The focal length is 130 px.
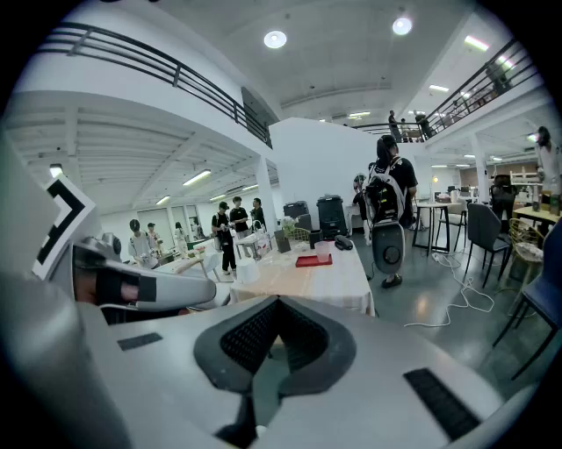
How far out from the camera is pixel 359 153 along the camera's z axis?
2.90 metres

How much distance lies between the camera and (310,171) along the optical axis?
3268mm

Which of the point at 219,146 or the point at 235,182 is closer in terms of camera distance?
the point at 219,146

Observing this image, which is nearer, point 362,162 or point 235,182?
point 362,162

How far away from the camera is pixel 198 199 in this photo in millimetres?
4507

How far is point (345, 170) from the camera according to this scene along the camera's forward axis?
3.05m

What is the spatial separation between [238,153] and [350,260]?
325.3 cm

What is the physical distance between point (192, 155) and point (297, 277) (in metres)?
3.03

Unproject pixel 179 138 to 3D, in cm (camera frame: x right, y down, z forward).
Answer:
(-167.9, -147.6, 161.2)

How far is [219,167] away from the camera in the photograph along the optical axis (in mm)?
3343

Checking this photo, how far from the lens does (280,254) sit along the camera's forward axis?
921mm

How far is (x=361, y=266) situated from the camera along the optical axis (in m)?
0.54

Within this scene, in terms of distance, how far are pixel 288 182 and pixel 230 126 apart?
199.1 centimetres

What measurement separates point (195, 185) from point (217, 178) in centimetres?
97.0

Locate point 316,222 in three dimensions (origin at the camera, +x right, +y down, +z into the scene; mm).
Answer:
(911, -135, 3379)

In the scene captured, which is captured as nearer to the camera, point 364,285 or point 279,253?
point 364,285

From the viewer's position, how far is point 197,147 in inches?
79.65

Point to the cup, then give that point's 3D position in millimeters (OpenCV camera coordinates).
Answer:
(321,250), at (210, 119, 668)
